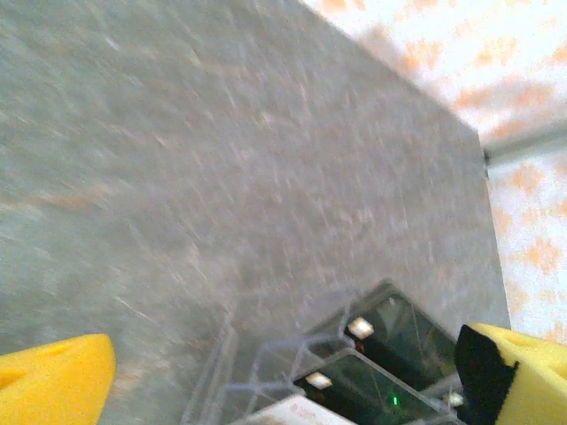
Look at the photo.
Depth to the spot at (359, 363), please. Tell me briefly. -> Roughly 16.4 centimeters from the viewpoint.
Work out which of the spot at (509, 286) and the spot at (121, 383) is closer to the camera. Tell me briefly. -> Going with the spot at (121, 383).
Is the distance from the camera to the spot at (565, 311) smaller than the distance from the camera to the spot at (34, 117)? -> no
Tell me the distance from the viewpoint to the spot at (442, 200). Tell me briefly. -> Depth: 46.7 centimeters.
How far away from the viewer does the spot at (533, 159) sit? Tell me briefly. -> 64.1 centimeters from the camera.
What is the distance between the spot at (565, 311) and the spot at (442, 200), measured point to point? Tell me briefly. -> Roughly 32.0 centimeters.
